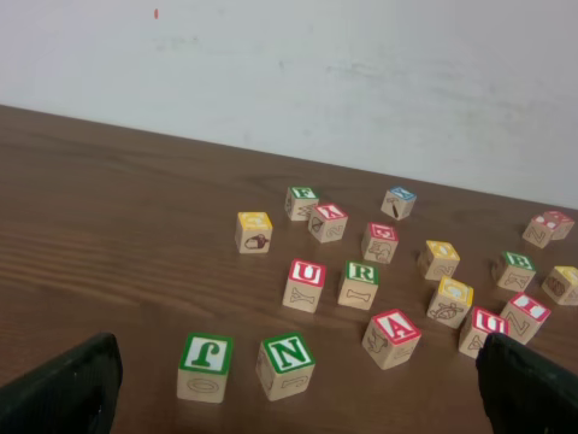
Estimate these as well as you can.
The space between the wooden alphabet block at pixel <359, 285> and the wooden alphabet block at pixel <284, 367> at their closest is 82 millimeters.
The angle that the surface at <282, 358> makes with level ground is 1 deg.
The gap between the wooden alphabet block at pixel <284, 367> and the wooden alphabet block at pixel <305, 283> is 56 millimeters.
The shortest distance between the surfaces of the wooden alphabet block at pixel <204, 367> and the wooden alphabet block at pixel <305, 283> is 79 millimeters.
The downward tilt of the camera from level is 31 deg.
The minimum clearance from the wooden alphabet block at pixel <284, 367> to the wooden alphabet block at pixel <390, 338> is 59 millimeters.
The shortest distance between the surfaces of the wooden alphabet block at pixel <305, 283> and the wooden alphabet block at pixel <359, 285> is 15 millimeters.
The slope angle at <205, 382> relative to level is 89 deg.
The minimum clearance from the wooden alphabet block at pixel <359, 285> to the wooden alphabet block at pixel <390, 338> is 34 millimeters.
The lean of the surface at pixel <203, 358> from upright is 89 deg.
